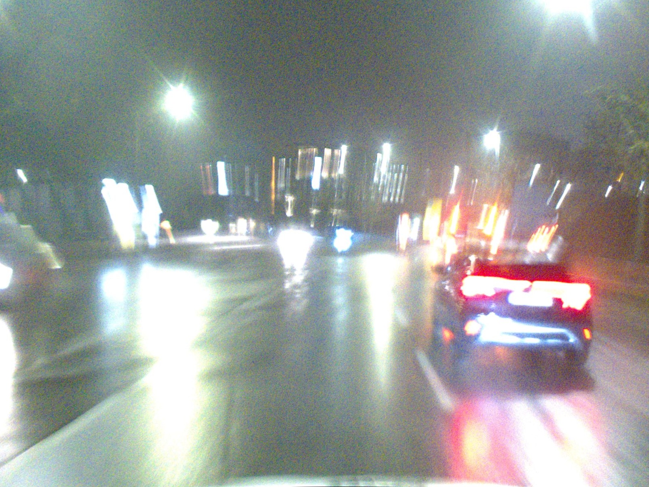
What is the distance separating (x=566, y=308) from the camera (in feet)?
24.2

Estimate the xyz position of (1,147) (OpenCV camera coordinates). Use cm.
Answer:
(-1173, -331, 2416)

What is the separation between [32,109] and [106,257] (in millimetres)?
12146

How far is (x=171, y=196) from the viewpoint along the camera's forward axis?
46369mm

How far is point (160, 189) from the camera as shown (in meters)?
46.4

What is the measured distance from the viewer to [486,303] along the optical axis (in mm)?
7432

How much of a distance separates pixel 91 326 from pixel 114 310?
2286mm

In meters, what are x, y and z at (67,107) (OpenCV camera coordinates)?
(-8.45, -4.26, 21.82)

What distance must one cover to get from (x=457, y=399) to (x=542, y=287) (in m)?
1.71

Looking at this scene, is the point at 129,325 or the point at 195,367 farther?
the point at 129,325

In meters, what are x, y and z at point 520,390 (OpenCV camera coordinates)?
(2.14, 1.53, 7.11)

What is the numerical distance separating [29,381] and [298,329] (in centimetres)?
524

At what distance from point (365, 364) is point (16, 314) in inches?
339

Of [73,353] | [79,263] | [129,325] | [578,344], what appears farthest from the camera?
[79,263]

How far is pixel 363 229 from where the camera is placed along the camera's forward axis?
183 ft

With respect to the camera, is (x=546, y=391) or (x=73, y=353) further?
(x=73, y=353)

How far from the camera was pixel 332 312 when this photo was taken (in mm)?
14145

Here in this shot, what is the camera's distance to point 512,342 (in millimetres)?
7264

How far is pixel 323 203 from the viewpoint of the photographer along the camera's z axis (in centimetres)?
5583

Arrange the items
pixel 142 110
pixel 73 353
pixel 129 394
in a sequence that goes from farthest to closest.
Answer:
pixel 142 110 > pixel 73 353 > pixel 129 394

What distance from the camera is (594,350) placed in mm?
7309

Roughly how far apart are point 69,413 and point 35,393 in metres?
0.86
